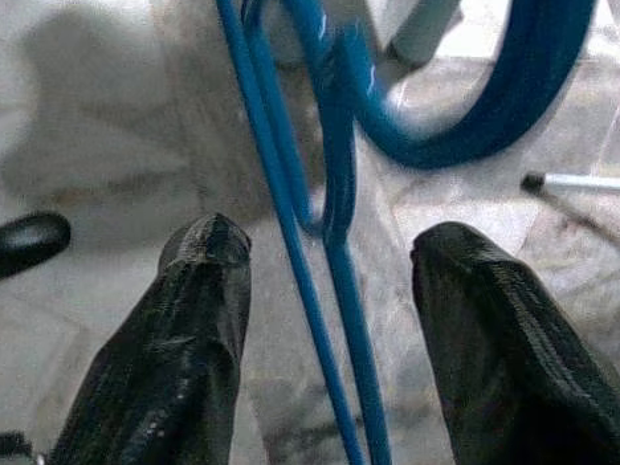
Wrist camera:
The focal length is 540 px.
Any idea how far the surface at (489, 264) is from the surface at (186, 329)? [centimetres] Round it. 4 centimetres
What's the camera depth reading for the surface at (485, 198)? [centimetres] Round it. 96 centimetres
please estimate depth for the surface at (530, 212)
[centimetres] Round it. 98 centimetres
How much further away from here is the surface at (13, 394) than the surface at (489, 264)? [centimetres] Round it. 57 centimetres
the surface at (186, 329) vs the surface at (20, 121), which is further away the surface at (20, 121)
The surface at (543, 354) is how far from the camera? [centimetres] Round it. 6 centimetres
